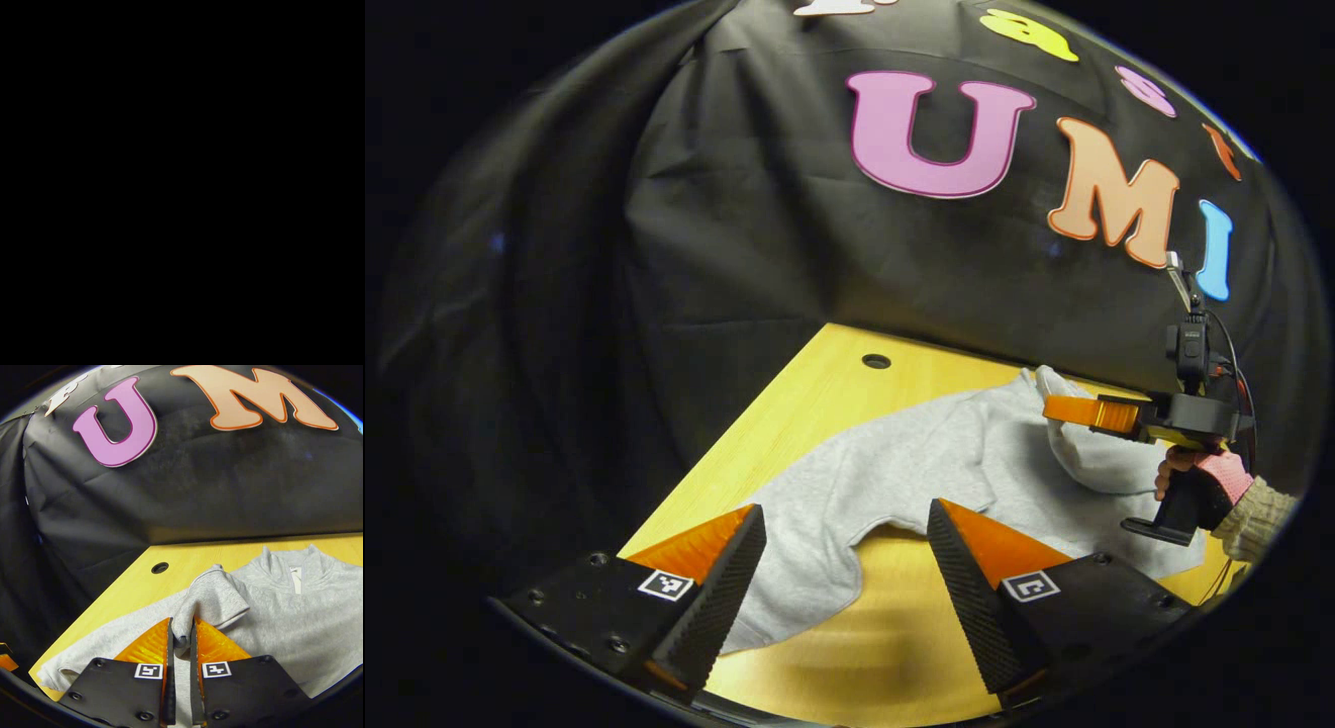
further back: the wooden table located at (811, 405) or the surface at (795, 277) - the surface at (795, 277)
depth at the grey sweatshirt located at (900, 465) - 33.5 centimetres
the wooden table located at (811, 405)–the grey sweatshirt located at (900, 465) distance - 16.3 centimetres
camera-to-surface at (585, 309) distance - 40.6 centimetres
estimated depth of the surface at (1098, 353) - 54.0 centimetres
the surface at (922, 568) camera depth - 22.4 centimetres
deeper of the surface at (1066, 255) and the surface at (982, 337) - the surface at (982, 337)
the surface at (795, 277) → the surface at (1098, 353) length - 66.9 centimetres
